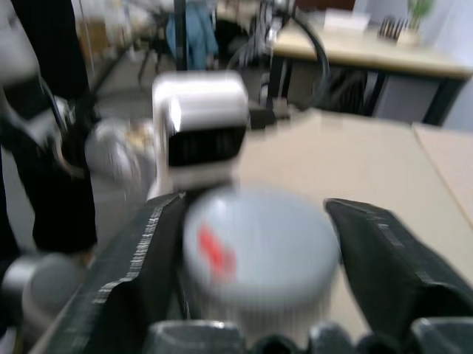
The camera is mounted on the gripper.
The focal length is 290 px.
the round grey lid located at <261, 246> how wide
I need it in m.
Close to 0.045 metres.
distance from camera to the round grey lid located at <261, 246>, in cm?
It's about 8.4 centimetres away.
